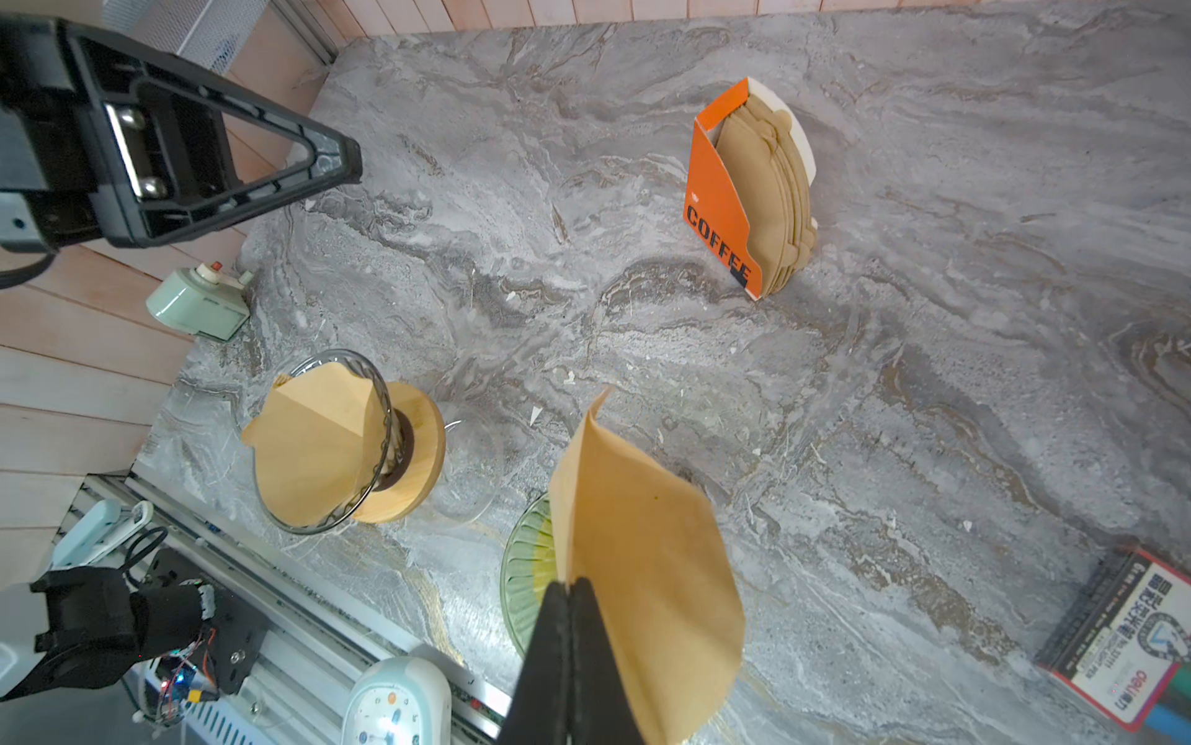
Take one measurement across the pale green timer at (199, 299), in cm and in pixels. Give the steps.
Actual span ~ 9.1 cm
Opposite edges: (192, 334), (208, 263)
Apparent span = sqrt((208 - 192)**2 + (334 - 263)**2) = 73 px
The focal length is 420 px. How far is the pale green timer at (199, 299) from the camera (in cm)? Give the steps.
Depth = focal length * actual span / apparent span = 420 * 9.1 / 73 = 52.4 cm
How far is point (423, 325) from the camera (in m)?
0.494
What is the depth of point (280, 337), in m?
0.560
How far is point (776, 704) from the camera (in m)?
0.301
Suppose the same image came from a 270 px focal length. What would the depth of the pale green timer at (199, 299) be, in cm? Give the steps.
Depth = focal length * actual span / apparent span = 270 * 9.1 / 73 = 33.7 cm
